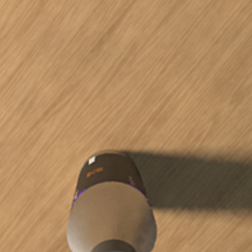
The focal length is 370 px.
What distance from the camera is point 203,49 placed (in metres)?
0.347

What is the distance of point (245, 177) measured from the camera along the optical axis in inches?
14.58

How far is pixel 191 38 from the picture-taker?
0.345 meters

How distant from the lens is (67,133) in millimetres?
352

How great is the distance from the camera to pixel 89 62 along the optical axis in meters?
0.343

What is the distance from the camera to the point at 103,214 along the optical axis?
0.223 metres

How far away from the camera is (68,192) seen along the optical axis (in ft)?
1.187
